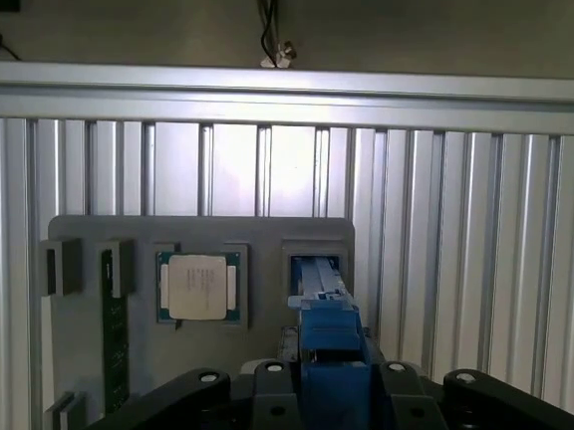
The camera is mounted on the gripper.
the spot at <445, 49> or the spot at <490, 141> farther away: spot at <445, 49>
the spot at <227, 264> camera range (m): 0.252
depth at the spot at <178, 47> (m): 1.084
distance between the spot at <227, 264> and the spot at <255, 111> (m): 0.103
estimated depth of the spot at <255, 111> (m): 0.265
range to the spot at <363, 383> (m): 0.113
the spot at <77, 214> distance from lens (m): 0.270
